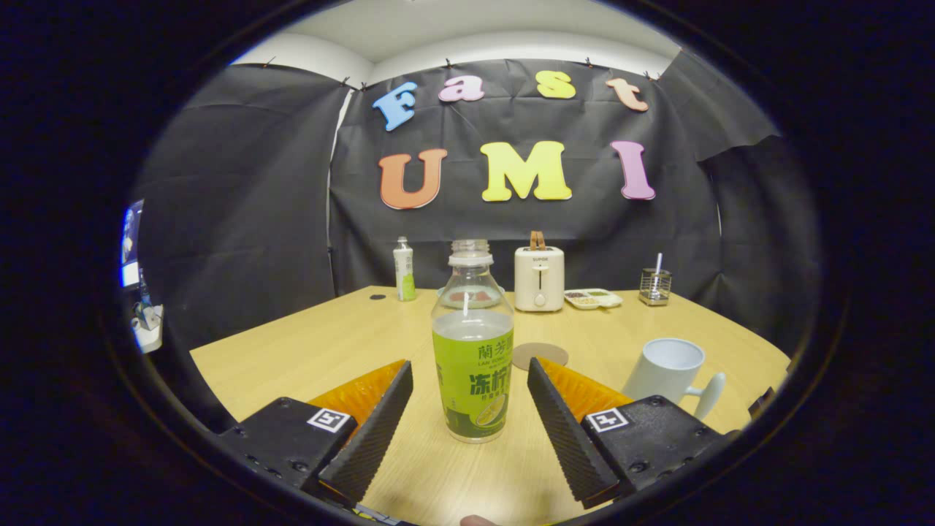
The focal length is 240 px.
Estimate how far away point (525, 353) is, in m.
0.355
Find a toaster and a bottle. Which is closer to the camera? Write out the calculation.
Toaster: at (537, 265), depth ≈ 55.0 cm
Bottle: at (472, 313), depth ≈ 15.6 cm
Depths: 15.6 < 55.0
Closer to the camera: bottle
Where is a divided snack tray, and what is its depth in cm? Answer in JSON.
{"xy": [589, 298], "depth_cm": 61.6}
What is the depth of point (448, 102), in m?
0.805
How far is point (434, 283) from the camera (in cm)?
94.0
